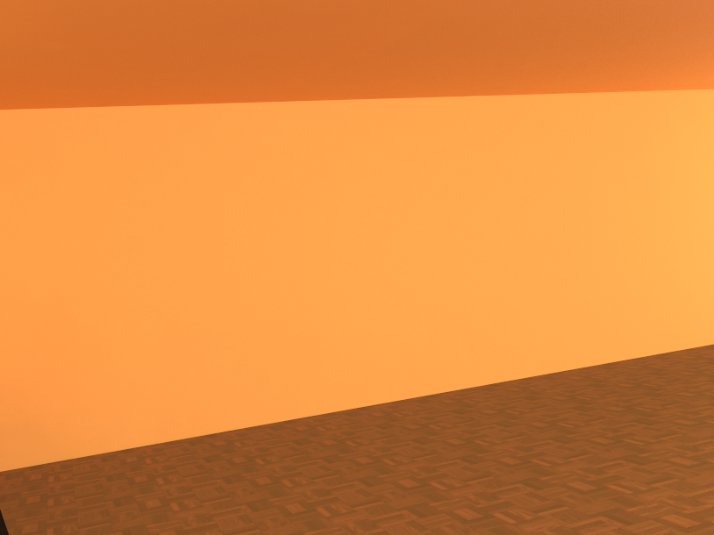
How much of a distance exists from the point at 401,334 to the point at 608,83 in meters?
1.98

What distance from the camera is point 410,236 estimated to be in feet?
14.7

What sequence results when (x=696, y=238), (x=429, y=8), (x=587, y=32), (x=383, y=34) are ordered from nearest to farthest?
(x=429, y=8), (x=383, y=34), (x=587, y=32), (x=696, y=238)

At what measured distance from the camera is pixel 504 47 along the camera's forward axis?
3.64 metres

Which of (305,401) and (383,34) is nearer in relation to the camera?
(383,34)

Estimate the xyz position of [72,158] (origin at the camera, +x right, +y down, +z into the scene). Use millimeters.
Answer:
(-1401, -537, 3821)

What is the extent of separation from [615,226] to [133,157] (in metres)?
3.00

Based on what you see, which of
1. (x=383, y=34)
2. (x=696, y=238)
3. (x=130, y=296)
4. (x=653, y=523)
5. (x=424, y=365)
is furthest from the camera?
(x=696, y=238)

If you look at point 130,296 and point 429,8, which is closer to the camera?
point 429,8

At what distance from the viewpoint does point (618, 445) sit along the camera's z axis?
9.68 ft

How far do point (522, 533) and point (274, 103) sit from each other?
278 centimetres

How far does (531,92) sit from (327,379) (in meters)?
2.12

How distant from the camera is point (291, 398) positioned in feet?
13.7

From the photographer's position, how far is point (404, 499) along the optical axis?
2555 millimetres

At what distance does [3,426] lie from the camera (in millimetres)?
3656

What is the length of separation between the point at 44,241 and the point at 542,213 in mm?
2866

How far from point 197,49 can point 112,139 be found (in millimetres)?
997

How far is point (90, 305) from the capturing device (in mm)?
3822

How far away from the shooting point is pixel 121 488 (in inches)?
122

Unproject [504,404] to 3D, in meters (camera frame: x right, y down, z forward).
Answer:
(0.75, 0.70, 3.96)

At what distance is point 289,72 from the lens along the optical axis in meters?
3.63

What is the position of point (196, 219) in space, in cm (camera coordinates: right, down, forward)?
(-83, -25, 403)

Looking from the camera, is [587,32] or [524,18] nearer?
[524,18]
